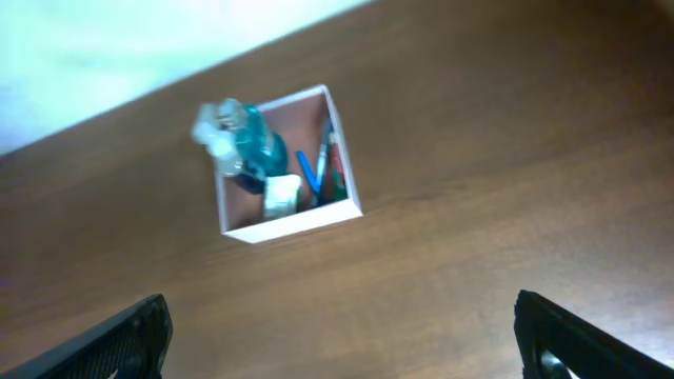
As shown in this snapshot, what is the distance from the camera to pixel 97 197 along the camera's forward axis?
0.684 metres

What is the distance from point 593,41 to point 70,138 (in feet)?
3.388

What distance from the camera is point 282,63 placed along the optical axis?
67.5 centimetres

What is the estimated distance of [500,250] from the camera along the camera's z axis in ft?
1.572

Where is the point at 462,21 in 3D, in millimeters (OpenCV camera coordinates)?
(231, -299, 607)

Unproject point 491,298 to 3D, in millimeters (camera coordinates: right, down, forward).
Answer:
(215, 150, 464)

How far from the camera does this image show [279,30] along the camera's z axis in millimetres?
688

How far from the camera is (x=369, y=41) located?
25.28 inches

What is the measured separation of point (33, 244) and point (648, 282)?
3.412ft

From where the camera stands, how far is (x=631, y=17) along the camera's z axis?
1.756 feet

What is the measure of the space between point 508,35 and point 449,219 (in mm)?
339

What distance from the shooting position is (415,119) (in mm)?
571

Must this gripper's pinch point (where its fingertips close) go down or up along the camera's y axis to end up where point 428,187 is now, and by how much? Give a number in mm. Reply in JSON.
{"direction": "up", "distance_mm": 36}

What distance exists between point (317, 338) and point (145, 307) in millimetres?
458

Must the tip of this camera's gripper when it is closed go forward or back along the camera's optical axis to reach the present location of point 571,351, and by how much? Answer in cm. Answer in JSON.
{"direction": "back", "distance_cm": 2.3}

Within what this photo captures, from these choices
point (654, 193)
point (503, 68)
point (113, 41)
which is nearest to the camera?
point (654, 193)

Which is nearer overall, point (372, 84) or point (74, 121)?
point (372, 84)

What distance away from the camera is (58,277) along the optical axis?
2.121 ft

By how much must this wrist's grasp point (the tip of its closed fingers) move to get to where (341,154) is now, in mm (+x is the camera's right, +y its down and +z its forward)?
(11, -83, 385)

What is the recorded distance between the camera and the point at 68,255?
656 millimetres

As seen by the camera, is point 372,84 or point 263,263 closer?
point 263,263

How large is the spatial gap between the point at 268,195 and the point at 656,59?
0.625 m

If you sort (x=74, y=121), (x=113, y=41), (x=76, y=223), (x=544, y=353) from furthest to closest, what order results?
(x=74, y=121), (x=76, y=223), (x=113, y=41), (x=544, y=353)

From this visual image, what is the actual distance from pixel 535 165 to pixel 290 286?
413mm

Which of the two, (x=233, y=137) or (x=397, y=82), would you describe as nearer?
(x=233, y=137)

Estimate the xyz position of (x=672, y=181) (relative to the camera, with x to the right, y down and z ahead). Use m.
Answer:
(0.453, -0.009, 0.454)

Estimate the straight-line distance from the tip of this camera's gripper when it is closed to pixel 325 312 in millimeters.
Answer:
441
